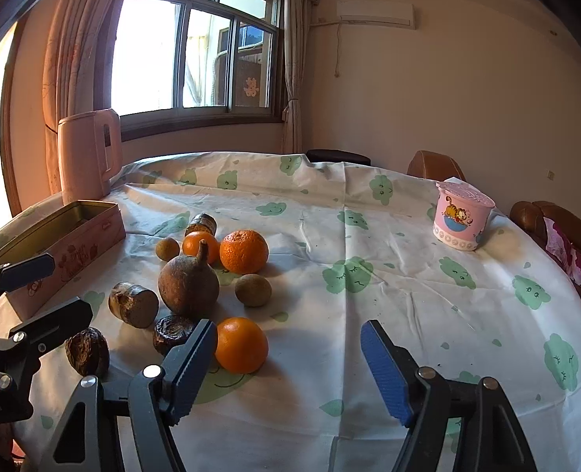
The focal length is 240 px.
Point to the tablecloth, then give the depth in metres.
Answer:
[364,302], 0.196 metres

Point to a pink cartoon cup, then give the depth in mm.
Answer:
(462,216), 283 mm

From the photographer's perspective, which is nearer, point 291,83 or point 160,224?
point 160,224

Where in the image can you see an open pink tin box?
(65, 240)

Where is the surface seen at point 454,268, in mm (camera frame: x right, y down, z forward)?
(209, 37, 254)

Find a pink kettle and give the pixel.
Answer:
(89,158)

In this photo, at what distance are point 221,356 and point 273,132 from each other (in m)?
2.360

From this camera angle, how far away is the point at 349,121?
2273mm

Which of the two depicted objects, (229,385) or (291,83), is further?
(291,83)

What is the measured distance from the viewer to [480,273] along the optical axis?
24.6 cm

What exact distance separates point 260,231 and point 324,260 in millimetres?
94

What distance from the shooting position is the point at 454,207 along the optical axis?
0.951 feet

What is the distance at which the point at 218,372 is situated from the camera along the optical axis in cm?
13.1

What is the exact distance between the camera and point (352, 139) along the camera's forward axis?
2.342 metres

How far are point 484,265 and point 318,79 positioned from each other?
261.0 centimetres

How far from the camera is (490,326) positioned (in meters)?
0.164

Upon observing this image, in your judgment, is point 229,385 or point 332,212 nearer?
point 229,385

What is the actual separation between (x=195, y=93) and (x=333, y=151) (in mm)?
1372

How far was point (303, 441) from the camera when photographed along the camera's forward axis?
9.2 cm

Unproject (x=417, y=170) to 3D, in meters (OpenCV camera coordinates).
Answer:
(0.809, -0.436, 1.361)

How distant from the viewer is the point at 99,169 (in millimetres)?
411

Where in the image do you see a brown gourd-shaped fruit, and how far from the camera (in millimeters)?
[187,284], 153 millimeters
